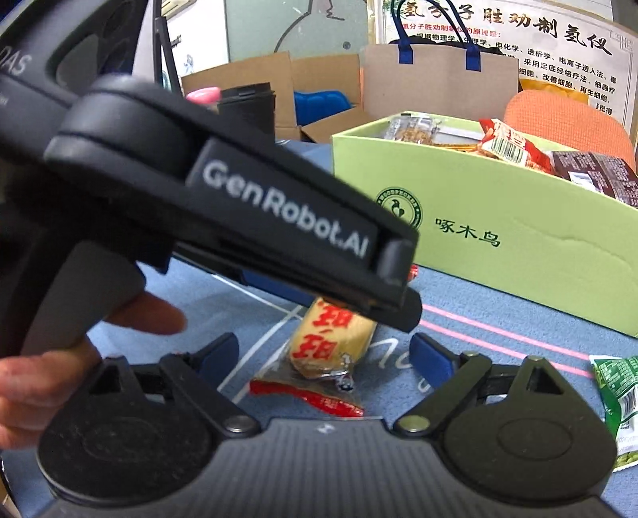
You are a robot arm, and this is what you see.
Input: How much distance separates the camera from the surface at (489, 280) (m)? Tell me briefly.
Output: Seen from the camera, the surface at (489, 280) lies at a depth of 0.193 m.
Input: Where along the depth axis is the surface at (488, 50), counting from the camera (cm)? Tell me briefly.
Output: The surface at (488, 50) has a depth from the camera of 55.6 cm.
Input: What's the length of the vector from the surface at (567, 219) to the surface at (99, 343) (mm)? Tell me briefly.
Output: distance from the surface at (567, 219) to the surface at (99, 343) is roughly 332 mm
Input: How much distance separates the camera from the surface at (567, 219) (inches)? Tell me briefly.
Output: The surface at (567, 219) lies at roughly 5.3 in from the camera.
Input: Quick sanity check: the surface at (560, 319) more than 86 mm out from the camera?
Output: yes
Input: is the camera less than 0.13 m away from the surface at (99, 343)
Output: no
